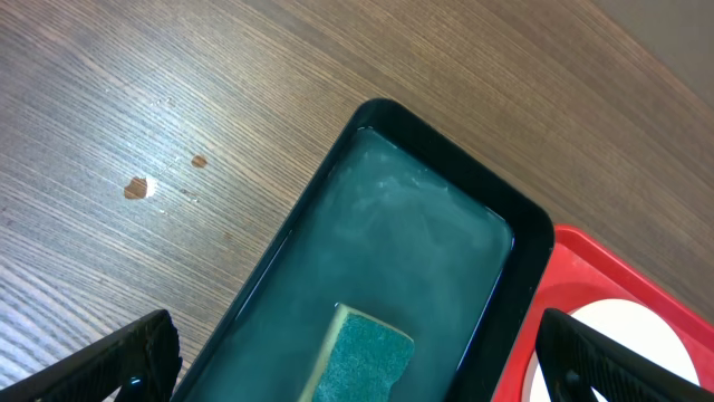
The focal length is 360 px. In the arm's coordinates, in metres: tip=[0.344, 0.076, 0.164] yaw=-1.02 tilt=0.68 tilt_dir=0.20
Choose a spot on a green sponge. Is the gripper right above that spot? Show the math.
Green sponge: pixel (368, 350)
Going straight down, the gripper lands at: (292, 289)
Error right in the picture ~ 0.049 m
Error up in the picture ~ -0.038 m
Picture right, in the arm's axes = (cos(yaw), sin(yaw)) = (cos(-1.02), sin(-1.02)) = (0.523, -0.852)
Picture up, in the arm's axes = (-sin(yaw), cos(yaw)) = (0.852, 0.523)
Move = error right * picture right + error up * picture up = 0.049 * (0.523, -0.852) + (-0.038) * (0.852, 0.523) = (-0.007, -0.062) m
New position = tip + move = (0.344, 0.076) + (-0.007, -0.062) = (0.337, 0.014) m
Length of the move = sqrt((-0.007)**2 + (-0.062)**2) = 0.062 m
Lined up (within 0.02 m)? 0.062 >= 0.02, so no
